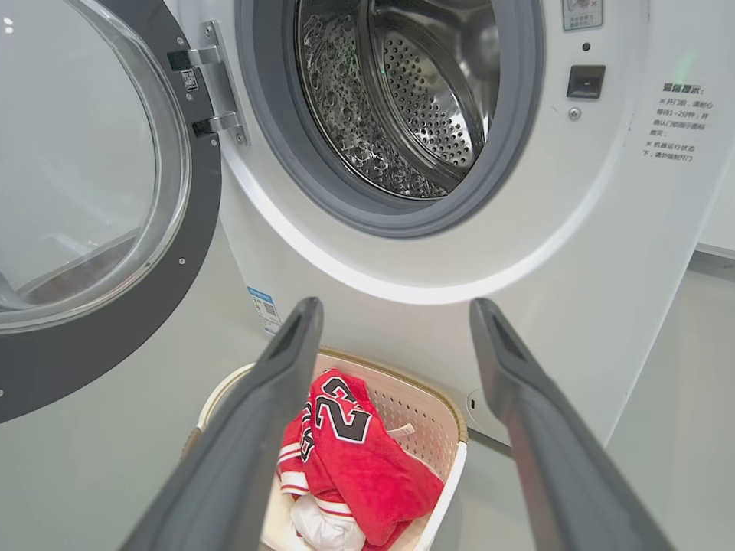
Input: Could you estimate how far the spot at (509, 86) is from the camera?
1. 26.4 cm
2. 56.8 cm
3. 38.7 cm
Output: 1
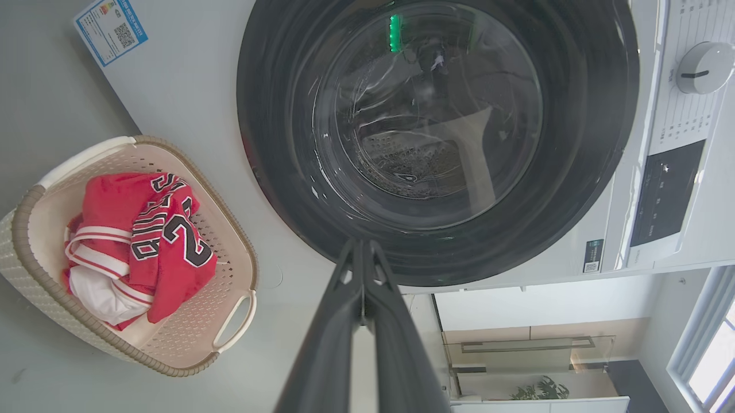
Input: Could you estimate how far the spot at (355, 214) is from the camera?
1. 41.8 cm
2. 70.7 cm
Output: 1
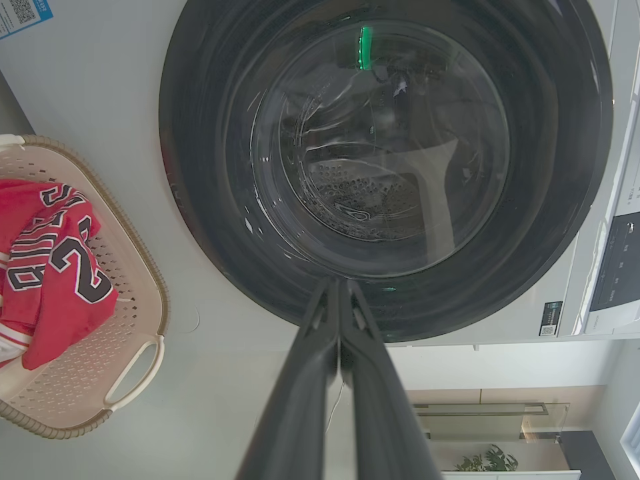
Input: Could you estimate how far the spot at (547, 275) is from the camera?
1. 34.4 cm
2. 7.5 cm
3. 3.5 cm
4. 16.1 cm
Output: 1
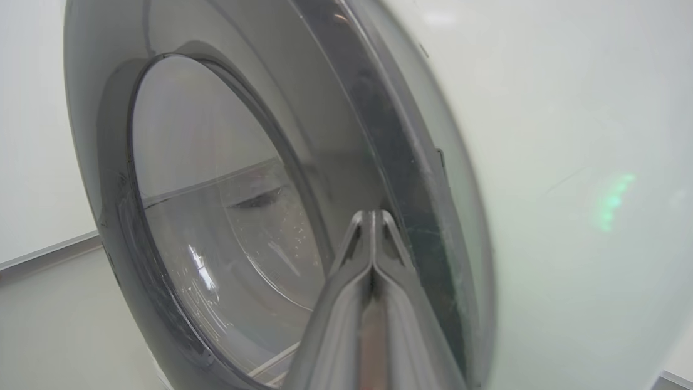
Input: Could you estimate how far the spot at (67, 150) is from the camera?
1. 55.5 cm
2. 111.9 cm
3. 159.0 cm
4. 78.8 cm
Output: 4
